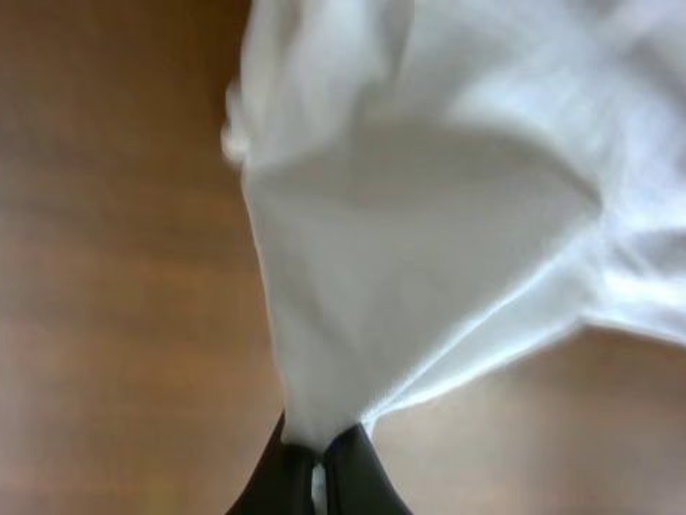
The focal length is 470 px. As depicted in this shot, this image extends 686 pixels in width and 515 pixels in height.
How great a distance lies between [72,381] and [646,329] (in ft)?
1.088

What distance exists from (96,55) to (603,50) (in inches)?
7.99

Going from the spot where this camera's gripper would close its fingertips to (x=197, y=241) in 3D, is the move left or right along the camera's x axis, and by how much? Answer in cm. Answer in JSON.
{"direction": "left", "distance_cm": 6.0}

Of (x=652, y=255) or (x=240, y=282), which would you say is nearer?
(x=240, y=282)

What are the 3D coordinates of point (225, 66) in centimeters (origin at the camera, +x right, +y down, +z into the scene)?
(-4.4, -7.2, 17.2)

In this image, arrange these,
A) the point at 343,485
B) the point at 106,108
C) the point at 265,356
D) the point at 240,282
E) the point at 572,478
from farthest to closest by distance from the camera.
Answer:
the point at 572,478
the point at 265,356
the point at 240,282
the point at 106,108
the point at 343,485

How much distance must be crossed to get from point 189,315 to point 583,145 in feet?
0.668

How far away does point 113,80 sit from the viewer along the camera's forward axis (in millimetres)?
167

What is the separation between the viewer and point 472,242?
9.20 inches

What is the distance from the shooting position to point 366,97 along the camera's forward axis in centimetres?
18.9

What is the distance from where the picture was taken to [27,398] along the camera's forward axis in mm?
229

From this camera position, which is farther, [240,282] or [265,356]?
[265,356]

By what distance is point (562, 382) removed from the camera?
0.303 metres

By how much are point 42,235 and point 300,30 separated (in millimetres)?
135

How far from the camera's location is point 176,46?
0.543 ft

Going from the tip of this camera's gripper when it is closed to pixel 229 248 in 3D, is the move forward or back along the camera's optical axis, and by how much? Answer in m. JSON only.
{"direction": "forward", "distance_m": 0.115}

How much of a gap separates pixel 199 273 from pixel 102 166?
0.203ft

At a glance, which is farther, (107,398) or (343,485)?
(107,398)

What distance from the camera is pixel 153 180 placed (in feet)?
0.616

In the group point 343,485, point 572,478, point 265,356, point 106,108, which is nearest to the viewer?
point 343,485

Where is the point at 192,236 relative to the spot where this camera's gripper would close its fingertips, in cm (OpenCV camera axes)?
(-6.2, -4.3, 10.8)

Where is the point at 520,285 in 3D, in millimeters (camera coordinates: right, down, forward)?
(93, 15, 247)

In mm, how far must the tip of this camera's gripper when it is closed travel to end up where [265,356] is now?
156

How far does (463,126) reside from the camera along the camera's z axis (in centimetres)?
20.4

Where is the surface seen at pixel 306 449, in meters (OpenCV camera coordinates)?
(-0.006, 0.030, 0.071)

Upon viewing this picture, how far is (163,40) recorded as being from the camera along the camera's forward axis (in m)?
0.164

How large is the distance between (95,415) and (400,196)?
0.198 meters
